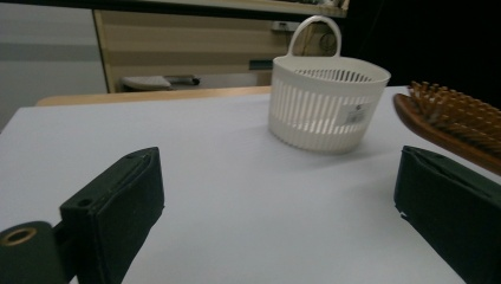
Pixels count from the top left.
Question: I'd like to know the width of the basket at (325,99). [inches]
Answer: 5.6 in

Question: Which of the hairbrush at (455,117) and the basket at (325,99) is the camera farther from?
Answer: the basket

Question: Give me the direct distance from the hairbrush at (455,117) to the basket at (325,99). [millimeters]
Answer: 124 mm

